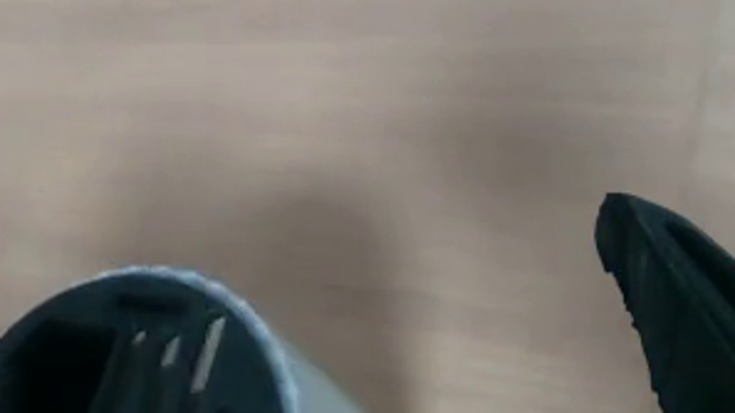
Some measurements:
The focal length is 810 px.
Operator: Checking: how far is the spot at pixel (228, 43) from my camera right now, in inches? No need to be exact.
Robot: 25 in
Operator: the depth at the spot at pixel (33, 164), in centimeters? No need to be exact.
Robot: 66 cm
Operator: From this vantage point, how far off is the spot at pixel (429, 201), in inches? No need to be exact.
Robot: 21 in
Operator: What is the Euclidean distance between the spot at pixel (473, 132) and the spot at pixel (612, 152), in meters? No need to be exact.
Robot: 0.09 m
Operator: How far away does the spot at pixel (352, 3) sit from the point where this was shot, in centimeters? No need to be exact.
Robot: 61 cm
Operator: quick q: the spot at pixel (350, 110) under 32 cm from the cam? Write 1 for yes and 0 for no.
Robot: 0
